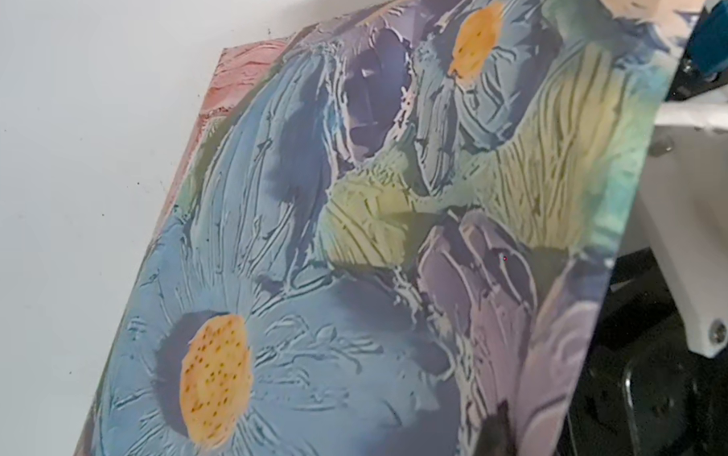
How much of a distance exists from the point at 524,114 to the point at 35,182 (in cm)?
45.1

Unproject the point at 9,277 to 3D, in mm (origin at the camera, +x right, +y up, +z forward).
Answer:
(-232, -24, 463)

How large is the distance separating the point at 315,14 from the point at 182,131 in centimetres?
12.3

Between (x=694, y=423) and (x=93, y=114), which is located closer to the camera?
(x=694, y=423)

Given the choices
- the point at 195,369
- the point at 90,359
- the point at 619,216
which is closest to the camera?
the point at 619,216

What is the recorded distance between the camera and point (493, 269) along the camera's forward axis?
0.351 feet

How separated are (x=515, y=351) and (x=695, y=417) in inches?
3.33

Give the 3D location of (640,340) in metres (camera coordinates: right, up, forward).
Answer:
(0.074, -0.029, 0.138)

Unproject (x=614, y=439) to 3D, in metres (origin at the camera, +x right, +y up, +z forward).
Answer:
(0.067, -0.053, 0.142)

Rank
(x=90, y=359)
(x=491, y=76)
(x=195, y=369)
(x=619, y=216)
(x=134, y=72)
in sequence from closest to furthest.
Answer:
(x=619, y=216) → (x=491, y=76) → (x=195, y=369) → (x=90, y=359) → (x=134, y=72)

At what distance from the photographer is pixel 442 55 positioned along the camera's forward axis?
138mm

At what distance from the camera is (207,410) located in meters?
0.175

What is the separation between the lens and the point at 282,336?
159mm

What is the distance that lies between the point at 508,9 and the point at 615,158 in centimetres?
5.5

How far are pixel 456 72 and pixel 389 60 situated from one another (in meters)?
0.030

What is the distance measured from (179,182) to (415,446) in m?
0.140

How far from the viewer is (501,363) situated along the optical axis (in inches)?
3.92

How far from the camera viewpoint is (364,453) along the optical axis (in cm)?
12.8

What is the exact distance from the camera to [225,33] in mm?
442

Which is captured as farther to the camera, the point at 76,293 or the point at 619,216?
the point at 76,293

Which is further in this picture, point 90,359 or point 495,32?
point 90,359

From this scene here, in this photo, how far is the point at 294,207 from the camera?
6.65 inches

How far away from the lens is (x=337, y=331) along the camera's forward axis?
0.470 feet
